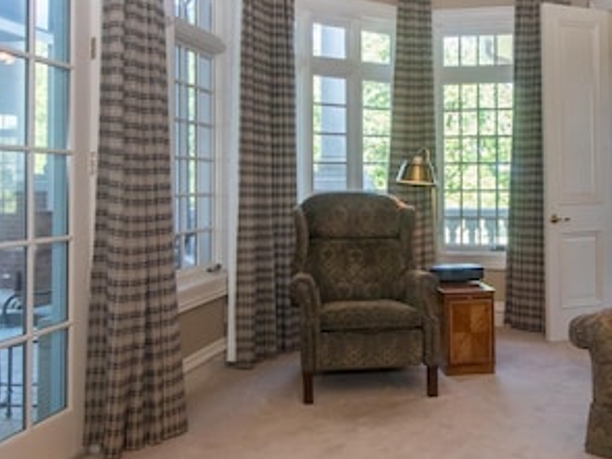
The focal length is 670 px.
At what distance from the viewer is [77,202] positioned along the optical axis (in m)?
2.72

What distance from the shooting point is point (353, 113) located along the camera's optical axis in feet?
15.9

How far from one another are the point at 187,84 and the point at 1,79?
1.54 m

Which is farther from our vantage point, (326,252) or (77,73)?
(326,252)

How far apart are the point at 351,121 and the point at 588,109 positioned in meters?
1.66

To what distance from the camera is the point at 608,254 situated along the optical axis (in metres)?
4.54

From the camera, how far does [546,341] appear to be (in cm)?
440

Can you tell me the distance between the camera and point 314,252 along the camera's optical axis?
3.86 metres

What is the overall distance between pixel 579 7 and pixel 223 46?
2.52 meters

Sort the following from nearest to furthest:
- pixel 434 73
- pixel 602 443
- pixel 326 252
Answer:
pixel 602 443 → pixel 326 252 → pixel 434 73

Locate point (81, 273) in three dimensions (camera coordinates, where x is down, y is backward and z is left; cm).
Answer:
(17, -274, 86)

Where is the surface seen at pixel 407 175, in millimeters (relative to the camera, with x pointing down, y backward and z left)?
(-336, -4148, -645)

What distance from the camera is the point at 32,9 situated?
249 centimetres

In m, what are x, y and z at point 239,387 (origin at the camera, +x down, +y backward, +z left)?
(0.84, -3.65, 0.34)

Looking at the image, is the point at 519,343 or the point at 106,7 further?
the point at 519,343

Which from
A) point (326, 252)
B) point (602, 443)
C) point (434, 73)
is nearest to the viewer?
point (602, 443)

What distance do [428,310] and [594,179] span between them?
1932 millimetres

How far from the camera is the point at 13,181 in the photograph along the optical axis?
7.99ft

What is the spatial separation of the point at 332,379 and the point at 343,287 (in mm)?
509

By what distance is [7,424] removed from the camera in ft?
7.95

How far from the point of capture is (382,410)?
3.17 meters

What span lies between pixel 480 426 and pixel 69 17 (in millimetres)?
2358

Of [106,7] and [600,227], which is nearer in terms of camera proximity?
[106,7]
